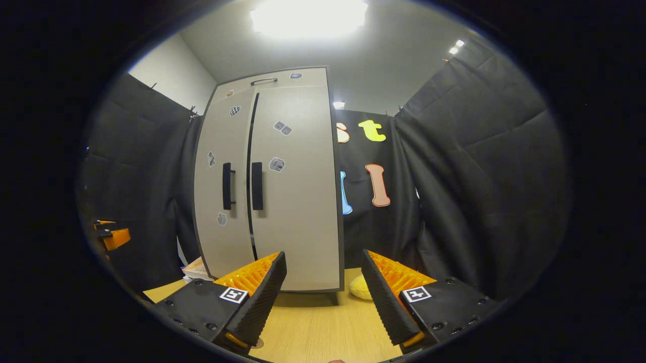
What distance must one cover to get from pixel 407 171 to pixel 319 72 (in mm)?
972

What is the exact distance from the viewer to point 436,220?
0.809m

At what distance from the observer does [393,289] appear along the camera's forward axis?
75 mm

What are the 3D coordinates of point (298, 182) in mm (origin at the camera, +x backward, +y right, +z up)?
(-462, -71, 9)

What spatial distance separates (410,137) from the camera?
3.568 feet

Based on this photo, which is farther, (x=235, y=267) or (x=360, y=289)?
(x=360, y=289)

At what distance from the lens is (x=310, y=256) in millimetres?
443

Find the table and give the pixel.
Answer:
(323, 327)

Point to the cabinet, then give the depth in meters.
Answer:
(270, 181), 0.453 meters

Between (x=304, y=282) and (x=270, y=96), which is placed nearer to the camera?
(x=304, y=282)

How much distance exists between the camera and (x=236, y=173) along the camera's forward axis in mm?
460

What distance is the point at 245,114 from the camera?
0.490 metres

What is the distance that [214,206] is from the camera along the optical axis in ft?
1.493

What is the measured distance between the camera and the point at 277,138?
473 millimetres

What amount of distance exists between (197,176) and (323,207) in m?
0.494

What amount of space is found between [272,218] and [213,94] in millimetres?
731

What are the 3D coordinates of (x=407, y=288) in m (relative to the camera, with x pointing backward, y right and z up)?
(-0.074, 0.055, -0.076)

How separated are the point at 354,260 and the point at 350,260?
0.026 metres

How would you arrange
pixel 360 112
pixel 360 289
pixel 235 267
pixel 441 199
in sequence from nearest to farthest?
pixel 235 267, pixel 360 289, pixel 441 199, pixel 360 112
